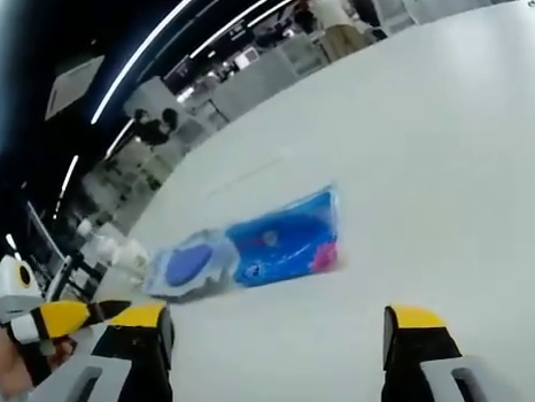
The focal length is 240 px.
Estimate the blue packet's real width, not how big it looks in the image.
(1) 119 mm
(2) 195 mm
(3) 73 mm
(4) 320 mm
Answer:
3
From the camera, how far is the blue packet?
(1) 125 mm
(2) 61 mm
(3) 29 mm
(4) 257 mm
Answer:
4
